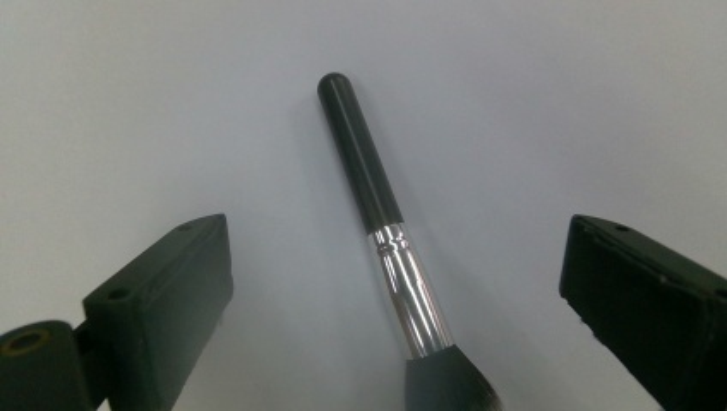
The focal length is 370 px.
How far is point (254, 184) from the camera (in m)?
0.18
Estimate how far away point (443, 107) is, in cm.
18.0
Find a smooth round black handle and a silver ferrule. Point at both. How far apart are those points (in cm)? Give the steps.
Smooth round black handle: pixel (379, 211), depth ≈ 15.2 cm
Silver ferrule: pixel (427, 334), depth ≈ 13.8 cm
Difference in the image plane ≈ 4.9 cm
Depth difference = 15.2 - 13.8 = 1.4 cm
Straight-line distance = √(difference in the image plane² + depth difference²) = √(4.9² + 1.4²) = 5.1 cm
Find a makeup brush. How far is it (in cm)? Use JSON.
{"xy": [448, 386], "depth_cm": 12.7}
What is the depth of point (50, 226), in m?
0.18
